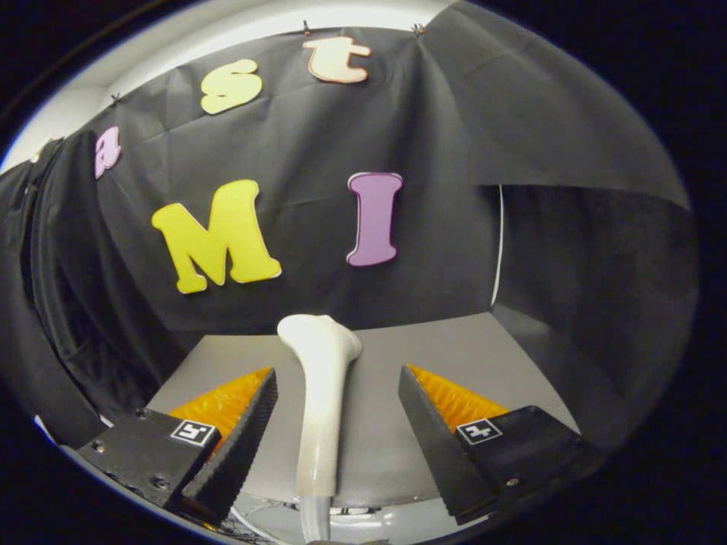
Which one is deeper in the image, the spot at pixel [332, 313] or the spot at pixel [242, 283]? The spot at pixel [332, 313] lies farther out.
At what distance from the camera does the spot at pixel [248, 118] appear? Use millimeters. Depth: 505 millimeters.
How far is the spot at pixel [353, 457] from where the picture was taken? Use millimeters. Roughly 160 millimeters.
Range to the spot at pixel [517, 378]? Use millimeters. Around 224 millimeters.
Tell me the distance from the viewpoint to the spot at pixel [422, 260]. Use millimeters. It's 751 millimeters away.
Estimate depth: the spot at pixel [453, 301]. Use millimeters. It's roughly 794 millimeters from the lens.
